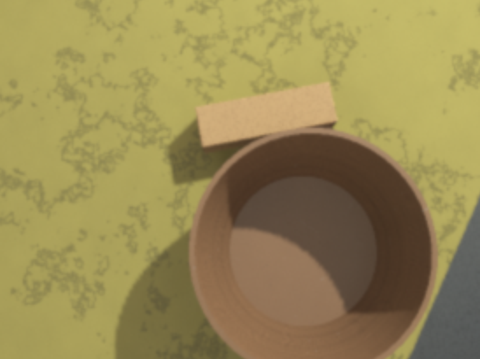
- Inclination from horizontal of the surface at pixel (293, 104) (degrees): 0
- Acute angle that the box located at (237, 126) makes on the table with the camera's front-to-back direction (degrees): 84
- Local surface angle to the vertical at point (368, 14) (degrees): 90
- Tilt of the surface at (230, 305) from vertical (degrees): 16
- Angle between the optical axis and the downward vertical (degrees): 5
